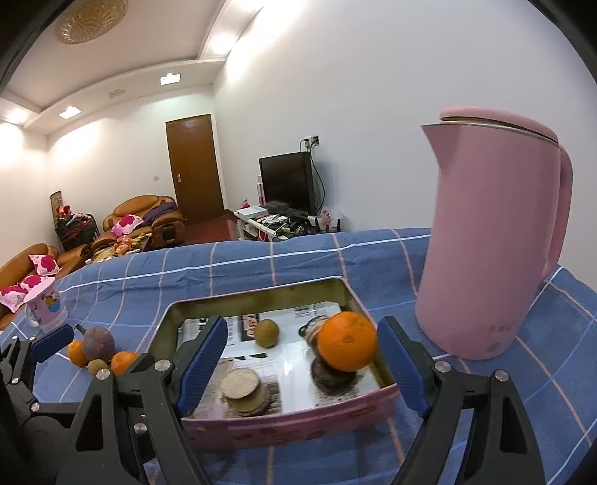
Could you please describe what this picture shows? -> The picture shows black and blue gripper fingers in front of a newspaper-lined tray holding an orange and other items, beside a pink pitcher on a blue checked cloth in a living room.
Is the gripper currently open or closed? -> The gripper is open.
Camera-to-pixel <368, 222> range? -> About 1.33 m.
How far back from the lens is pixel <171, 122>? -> About 3.20 m.
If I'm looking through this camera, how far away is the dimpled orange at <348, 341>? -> About 0.15 m.
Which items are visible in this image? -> The items in view include a pink pitcher, a tray lined with newspaper, several round fruits, a blue checked cloth, a television, sofas with cushions, and a brown door.
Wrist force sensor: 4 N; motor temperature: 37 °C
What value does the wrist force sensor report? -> It reports 4 N.
